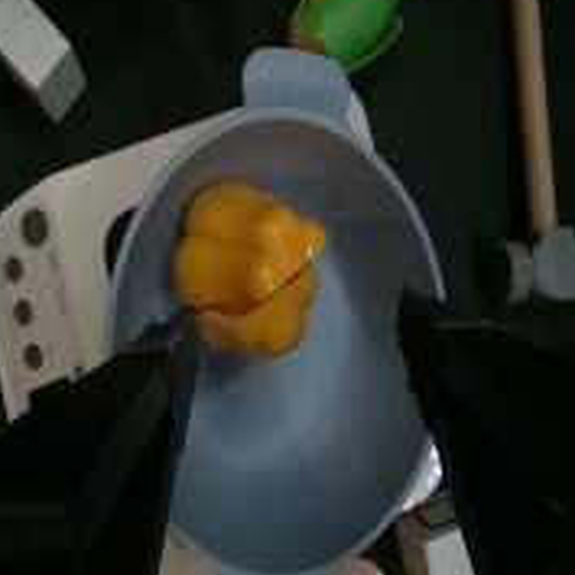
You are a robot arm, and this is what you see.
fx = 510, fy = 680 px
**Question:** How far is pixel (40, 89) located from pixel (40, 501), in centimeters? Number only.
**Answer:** 17.5

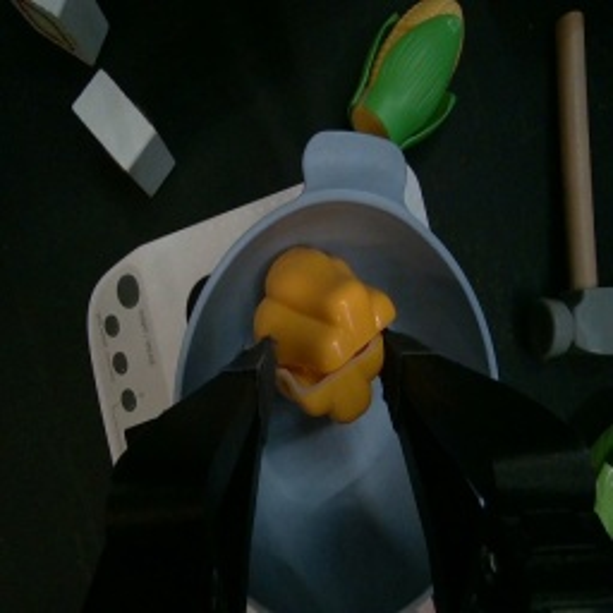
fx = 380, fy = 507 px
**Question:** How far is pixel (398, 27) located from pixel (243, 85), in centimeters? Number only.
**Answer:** 9.0

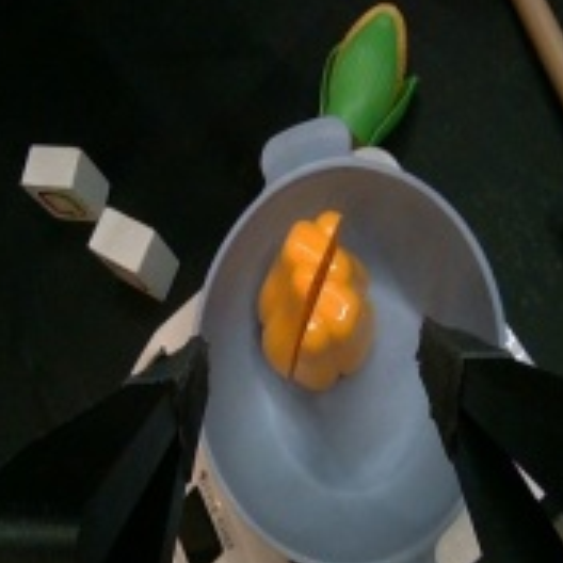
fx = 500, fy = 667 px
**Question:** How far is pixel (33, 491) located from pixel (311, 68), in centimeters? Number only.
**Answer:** 28.7

